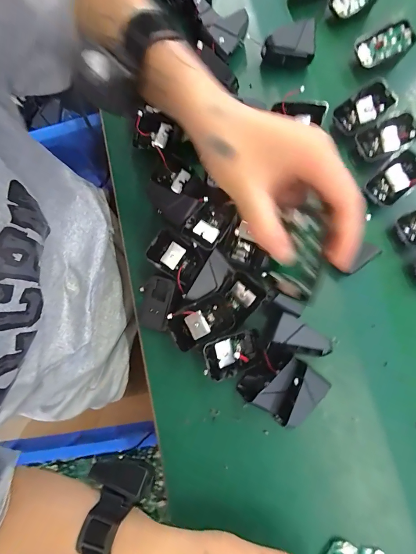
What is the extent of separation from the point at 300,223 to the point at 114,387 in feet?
1.245

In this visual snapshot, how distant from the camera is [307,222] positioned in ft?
0.617

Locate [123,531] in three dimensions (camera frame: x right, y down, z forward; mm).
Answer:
(-82, 249, 288)

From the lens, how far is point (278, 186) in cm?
18.9

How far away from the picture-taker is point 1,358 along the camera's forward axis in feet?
0.813

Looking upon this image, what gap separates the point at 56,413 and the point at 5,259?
315 millimetres

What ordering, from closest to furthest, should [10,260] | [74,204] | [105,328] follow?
[10,260]
[74,204]
[105,328]

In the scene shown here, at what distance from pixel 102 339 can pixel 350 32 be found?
0.566 meters

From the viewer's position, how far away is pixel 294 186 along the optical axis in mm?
187

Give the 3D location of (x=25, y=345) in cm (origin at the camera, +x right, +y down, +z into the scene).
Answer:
(-17.2, 6.5, 27.8)

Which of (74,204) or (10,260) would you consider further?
(74,204)

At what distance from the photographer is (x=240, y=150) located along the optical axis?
0.188m

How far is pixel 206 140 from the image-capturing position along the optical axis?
0.195 meters

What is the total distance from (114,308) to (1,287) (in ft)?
0.585

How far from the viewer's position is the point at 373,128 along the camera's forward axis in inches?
15.33

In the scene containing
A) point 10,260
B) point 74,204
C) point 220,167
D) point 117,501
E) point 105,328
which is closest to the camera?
point 220,167

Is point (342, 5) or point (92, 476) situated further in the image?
point (342, 5)

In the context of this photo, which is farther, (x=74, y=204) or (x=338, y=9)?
(x=338, y=9)

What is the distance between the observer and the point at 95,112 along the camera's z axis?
1.432ft

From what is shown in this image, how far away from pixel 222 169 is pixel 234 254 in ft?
0.569

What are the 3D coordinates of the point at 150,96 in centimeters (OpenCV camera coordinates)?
(-4.8, -15.2, 24.7)

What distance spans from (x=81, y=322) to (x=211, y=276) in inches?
6.80

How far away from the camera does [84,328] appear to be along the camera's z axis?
0.364m
